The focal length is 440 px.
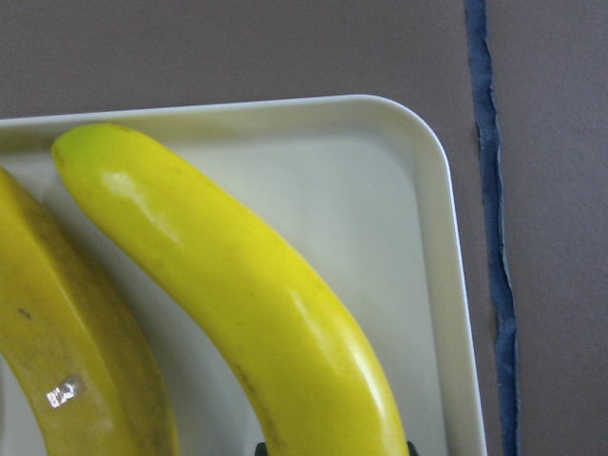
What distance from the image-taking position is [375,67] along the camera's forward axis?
19.2 centimetres

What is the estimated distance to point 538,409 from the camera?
177 mm

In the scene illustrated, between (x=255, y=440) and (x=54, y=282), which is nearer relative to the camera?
(x=54, y=282)

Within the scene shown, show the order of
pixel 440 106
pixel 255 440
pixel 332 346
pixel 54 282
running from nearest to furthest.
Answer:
pixel 332 346, pixel 54 282, pixel 255 440, pixel 440 106

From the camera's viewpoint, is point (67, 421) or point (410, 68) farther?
point (410, 68)

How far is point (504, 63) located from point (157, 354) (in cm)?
19.2

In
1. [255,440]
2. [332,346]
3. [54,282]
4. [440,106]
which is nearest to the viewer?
[332,346]

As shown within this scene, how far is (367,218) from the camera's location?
0.595 ft

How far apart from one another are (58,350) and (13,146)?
0.091m

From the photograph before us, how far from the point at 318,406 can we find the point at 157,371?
3.09 inches

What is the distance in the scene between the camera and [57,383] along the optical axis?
0.137 m

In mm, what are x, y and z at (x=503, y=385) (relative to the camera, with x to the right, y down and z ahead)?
(80, 63, 178)

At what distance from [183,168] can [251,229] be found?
0.104ft

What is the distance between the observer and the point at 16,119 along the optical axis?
0.170 m

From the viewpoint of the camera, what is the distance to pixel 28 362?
0.137 m

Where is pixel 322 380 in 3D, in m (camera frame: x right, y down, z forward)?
(0.005, 0.039, 0.114)

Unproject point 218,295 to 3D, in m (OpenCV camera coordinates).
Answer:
(-0.024, 0.018, 0.122)

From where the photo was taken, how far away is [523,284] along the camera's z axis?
183mm

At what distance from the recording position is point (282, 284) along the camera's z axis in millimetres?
122

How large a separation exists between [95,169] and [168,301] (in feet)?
0.201

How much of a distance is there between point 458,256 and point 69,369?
0.464ft

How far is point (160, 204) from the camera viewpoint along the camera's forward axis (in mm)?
131

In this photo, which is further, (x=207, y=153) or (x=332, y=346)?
(x=207, y=153)
